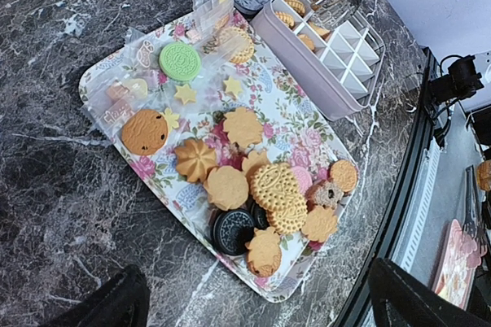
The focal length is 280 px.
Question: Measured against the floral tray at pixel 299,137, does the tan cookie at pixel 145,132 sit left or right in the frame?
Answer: left

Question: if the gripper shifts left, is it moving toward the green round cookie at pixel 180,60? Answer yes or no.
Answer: Yes.

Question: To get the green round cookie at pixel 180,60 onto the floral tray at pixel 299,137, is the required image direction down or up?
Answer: down

